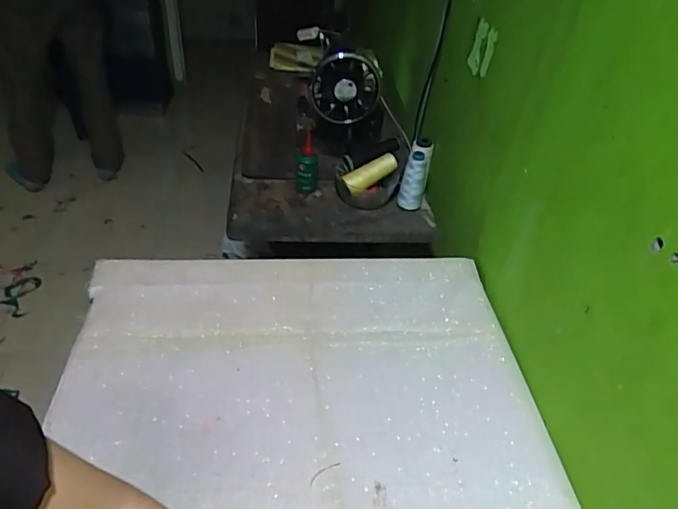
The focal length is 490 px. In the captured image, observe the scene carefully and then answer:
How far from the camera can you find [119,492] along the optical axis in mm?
317

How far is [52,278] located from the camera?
1690 millimetres

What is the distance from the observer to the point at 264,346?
2.241 ft

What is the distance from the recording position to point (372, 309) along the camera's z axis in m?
0.73

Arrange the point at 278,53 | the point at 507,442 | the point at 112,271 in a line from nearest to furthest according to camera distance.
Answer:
the point at 507,442
the point at 112,271
the point at 278,53

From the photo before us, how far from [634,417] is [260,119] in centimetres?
98.6

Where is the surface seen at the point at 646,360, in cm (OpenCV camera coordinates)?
(28.2, 9.7, 45.1)

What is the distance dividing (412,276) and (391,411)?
0.24 m

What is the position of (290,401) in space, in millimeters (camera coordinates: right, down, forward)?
(-61, 186, 622)

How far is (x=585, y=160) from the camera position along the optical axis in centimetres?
55.6

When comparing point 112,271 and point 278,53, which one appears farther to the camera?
point 278,53

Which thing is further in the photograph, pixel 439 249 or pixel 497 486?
pixel 439 249

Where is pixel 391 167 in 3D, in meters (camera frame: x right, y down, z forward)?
(0.099, -0.166, 0.932)

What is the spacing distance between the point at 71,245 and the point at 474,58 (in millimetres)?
1616

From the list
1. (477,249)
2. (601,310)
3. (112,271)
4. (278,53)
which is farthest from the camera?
(278,53)

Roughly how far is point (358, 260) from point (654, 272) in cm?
44.3

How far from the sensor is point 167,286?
0.73 metres

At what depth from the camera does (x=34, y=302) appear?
1598mm

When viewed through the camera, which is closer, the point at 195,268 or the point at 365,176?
the point at 195,268

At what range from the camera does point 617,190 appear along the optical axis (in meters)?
0.49

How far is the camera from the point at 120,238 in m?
1.89

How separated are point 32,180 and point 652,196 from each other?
7.215 ft

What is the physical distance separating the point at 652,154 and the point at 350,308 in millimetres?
431
